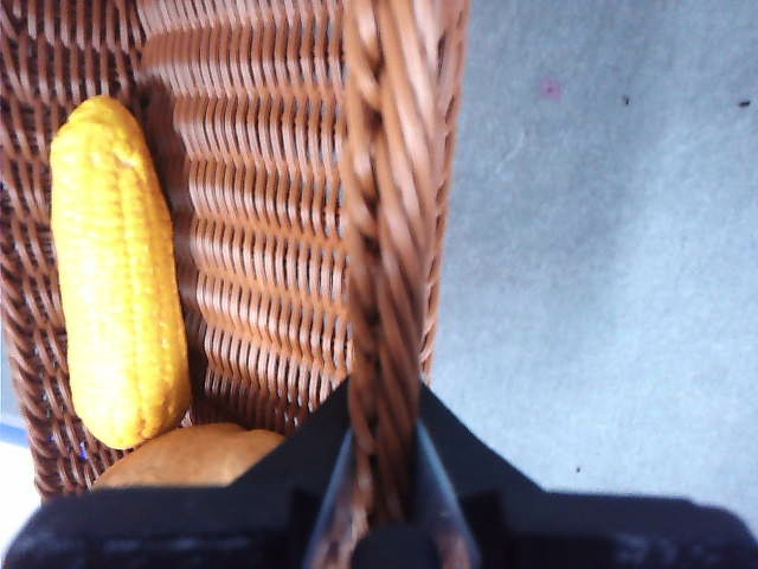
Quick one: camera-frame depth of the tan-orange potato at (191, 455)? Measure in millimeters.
~190 millimeters
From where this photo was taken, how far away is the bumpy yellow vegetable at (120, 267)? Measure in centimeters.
~20 centimeters
